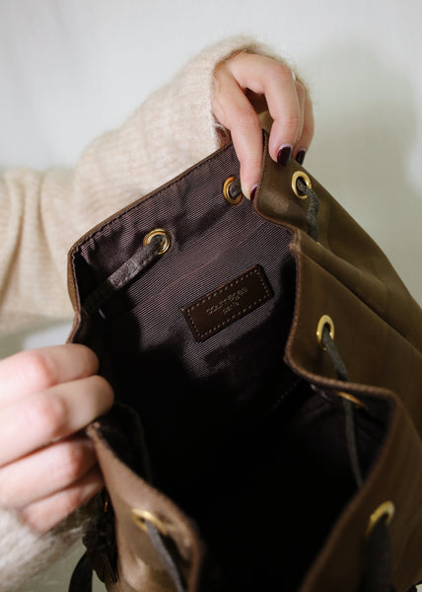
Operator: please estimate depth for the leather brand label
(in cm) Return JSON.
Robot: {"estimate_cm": 40}
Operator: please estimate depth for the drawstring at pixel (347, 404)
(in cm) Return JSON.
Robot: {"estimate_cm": 32}
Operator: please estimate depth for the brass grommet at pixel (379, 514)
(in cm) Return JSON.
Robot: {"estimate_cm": 28}
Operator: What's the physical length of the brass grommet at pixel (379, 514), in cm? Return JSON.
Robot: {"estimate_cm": 2}
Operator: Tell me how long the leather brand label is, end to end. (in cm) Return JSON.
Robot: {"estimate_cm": 6}
